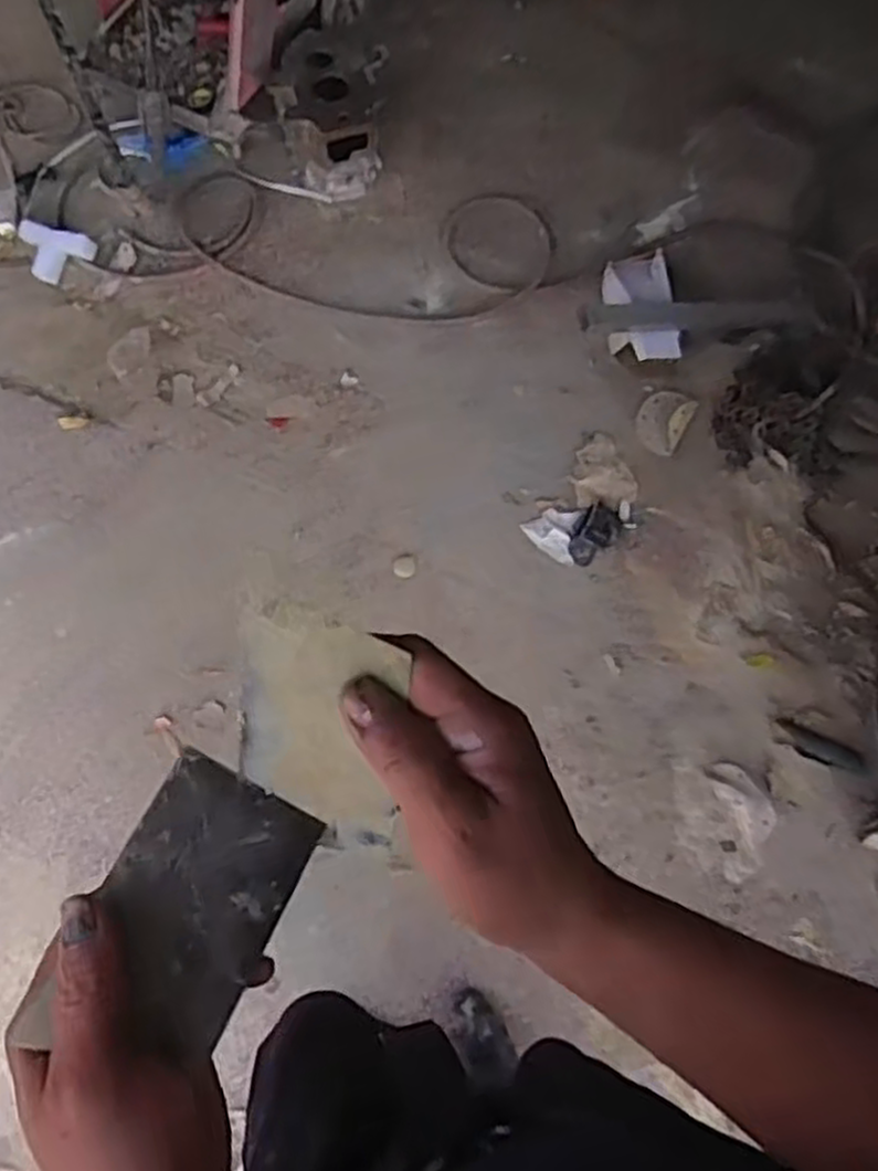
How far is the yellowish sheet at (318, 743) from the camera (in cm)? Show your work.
Opposite edges: (342, 623), (342, 844)
Real size ≈ 9.6 cm
Apparent size = 844 - 623 = 221 px
Focal length ≈ 840 px
Distance from the camera = focal length × real size / apparent size = 840 × 9.6 / 221 = 36.5 cm
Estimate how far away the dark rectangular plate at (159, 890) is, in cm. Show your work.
Opposite edges: (211, 757), (37, 1052)
Real size ≈ 14.6 cm
Apparent size = √((211 - 37)² + (1052 - 757)²) = 342 px
Distance from the camera = focal length × real size / apparent size = 840 × 14.6 / 342 = 35.9 cm
